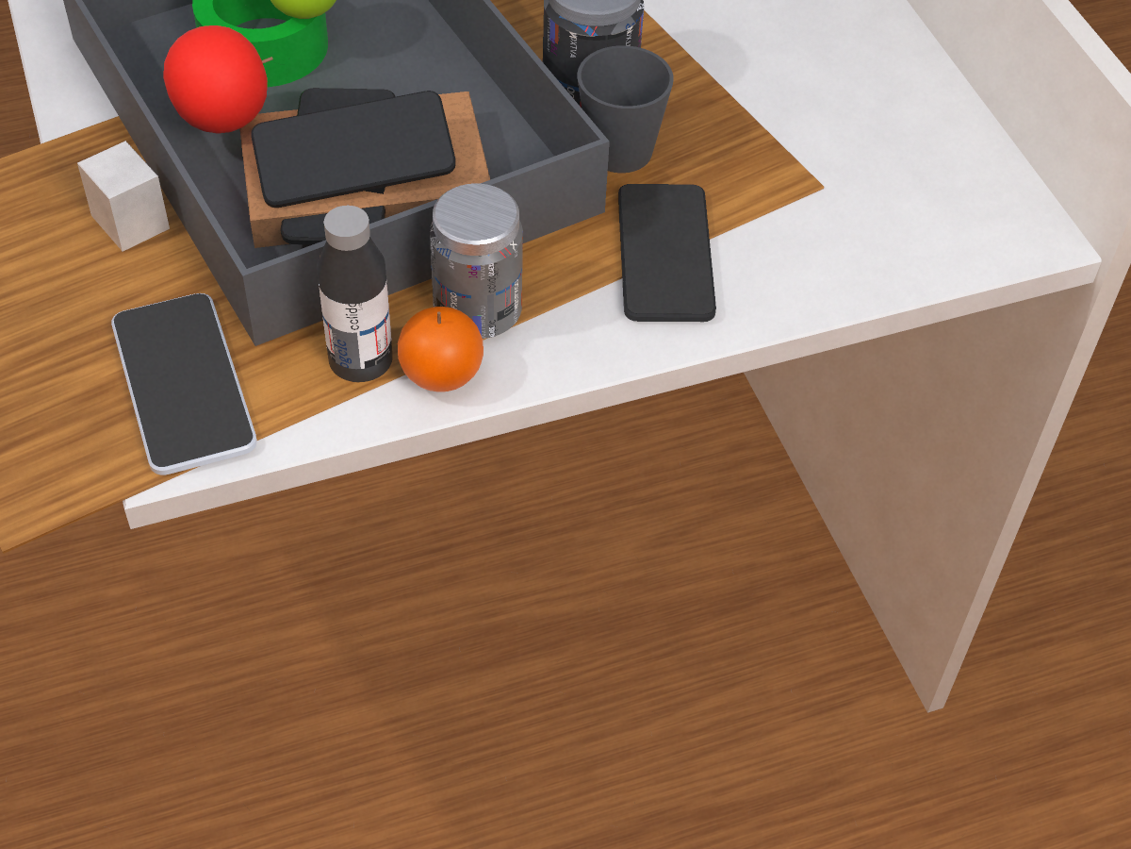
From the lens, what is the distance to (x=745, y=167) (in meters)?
1.365

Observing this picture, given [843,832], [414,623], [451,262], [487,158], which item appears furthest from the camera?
[414,623]

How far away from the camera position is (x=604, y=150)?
1274mm

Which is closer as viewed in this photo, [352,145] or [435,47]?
[352,145]

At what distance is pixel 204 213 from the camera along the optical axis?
1.209 m

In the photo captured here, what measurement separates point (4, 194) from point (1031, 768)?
48.10 inches

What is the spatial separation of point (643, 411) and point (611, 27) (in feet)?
2.823

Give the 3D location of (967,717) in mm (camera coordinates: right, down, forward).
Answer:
(451, 329, 1868)

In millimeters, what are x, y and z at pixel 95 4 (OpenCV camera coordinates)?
(-402, -359, 1423)

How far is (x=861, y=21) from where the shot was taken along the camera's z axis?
58.75 inches

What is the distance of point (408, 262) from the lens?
1.251m

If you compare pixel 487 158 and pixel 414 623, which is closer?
pixel 487 158

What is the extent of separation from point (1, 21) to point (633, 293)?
1.691m

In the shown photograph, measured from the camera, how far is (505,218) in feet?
3.850

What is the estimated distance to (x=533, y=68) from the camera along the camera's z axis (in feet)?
4.371

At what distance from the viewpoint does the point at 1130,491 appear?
6.800 ft

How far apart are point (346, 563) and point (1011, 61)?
986mm
